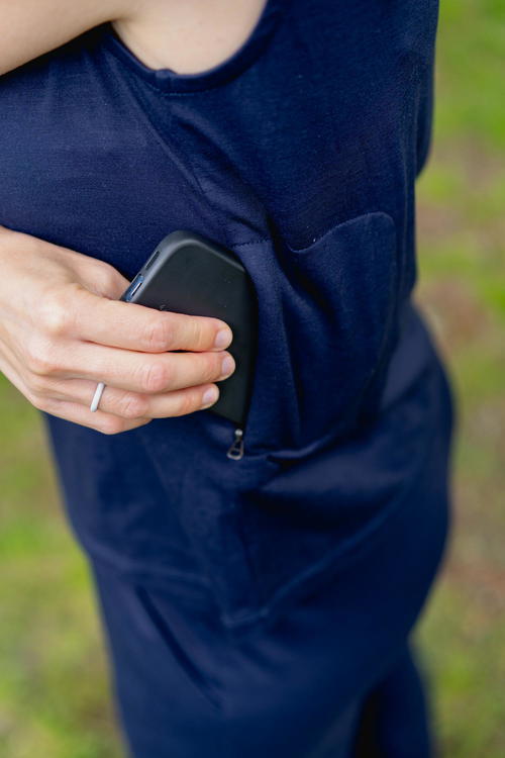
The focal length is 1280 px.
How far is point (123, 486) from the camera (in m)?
0.814
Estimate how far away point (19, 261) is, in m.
0.660
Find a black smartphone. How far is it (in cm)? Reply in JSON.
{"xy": [206, 294], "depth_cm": 68.0}
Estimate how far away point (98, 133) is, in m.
0.636
